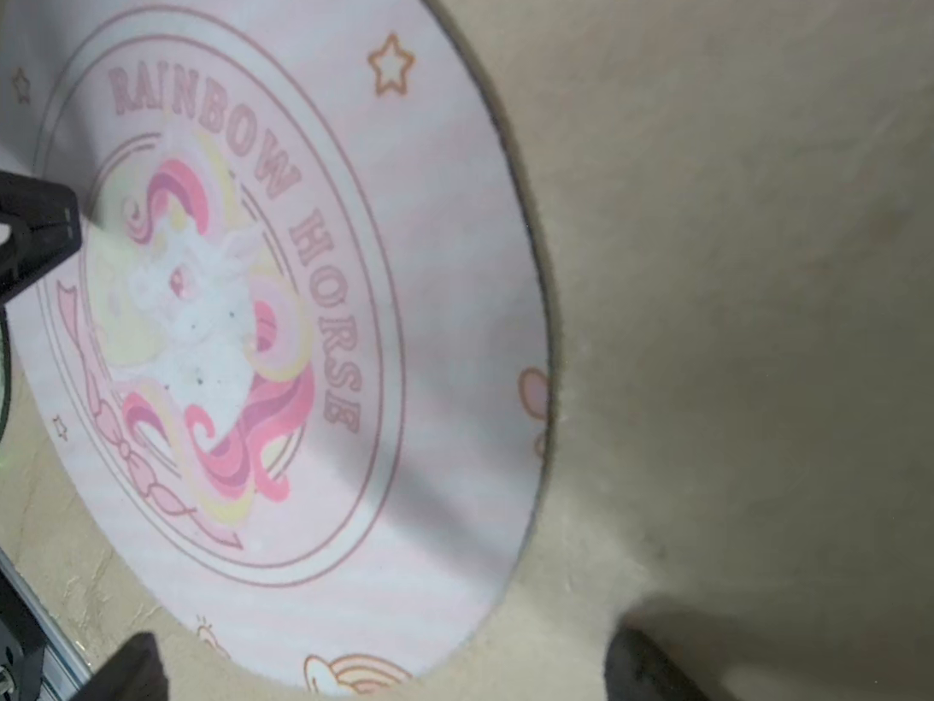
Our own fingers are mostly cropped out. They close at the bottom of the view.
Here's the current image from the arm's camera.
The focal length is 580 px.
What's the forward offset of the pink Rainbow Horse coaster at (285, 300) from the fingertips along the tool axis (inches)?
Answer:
2.0 inches
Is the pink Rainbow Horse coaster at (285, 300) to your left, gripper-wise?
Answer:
yes
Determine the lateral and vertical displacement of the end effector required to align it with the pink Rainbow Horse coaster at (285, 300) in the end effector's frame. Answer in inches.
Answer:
0.9 inches left, 1.6 inches up
